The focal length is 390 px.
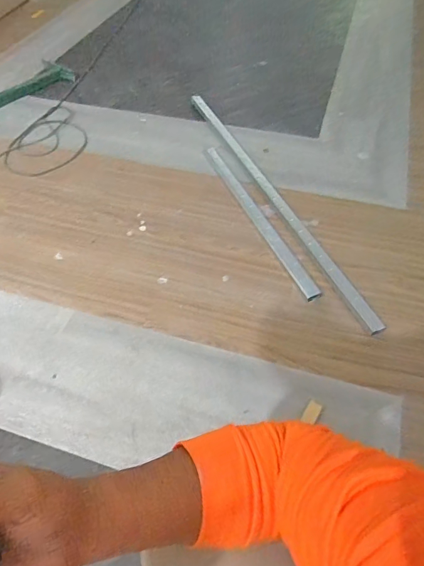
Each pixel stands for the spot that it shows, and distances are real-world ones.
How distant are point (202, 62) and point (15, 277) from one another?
1.357 metres

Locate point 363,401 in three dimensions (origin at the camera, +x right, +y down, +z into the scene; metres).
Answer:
(0.324, 0.254, 0.841)

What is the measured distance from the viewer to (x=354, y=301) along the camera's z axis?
945 mm

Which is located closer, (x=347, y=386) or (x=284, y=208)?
(x=347, y=386)

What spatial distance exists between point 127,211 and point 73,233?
16.7 centimetres

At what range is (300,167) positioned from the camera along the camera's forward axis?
48.91 inches

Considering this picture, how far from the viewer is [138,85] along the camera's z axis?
5.667ft

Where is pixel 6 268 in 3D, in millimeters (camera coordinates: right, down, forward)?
(-561, -39, 1074)

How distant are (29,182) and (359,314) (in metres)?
1.079

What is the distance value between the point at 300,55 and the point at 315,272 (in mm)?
1254

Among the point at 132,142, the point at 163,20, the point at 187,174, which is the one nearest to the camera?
the point at 187,174

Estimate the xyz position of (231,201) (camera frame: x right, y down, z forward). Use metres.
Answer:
(0.059, -0.246, 1.183)

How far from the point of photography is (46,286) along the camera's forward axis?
1036 millimetres

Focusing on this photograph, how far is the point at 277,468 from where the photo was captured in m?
0.365

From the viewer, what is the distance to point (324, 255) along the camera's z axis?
102.5 centimetres

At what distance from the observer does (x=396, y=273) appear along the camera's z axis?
104.7cm

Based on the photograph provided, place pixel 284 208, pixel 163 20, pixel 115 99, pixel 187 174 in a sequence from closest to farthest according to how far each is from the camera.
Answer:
pixel 284 208 → pixel 187 174 → pixel 115 99 → pixel 163 20

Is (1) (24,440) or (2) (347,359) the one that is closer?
(1) (24,440)

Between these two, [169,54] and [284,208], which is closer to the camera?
[284,208]

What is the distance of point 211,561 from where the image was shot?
1.188ft

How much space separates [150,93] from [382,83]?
966 mm

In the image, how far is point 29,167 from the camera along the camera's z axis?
132.4 centimetres

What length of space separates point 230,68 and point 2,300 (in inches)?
55.91
